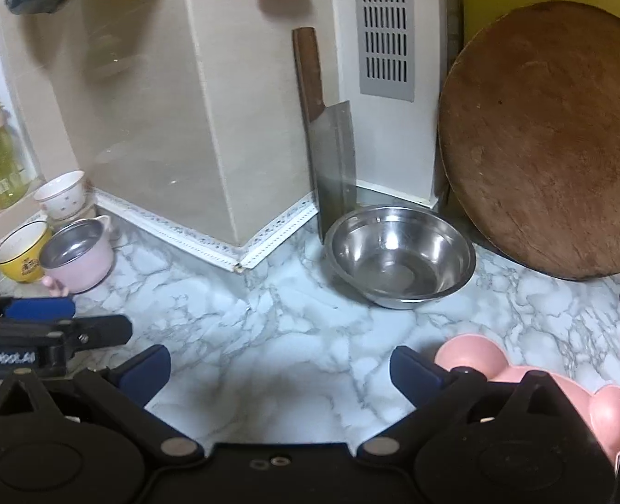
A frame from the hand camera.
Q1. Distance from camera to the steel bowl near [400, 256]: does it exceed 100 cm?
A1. No.

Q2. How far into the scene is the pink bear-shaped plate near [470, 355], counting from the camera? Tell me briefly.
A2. Somewhere near 28.5 cm.

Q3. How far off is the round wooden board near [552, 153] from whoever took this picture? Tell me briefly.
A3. 33.1 cm.

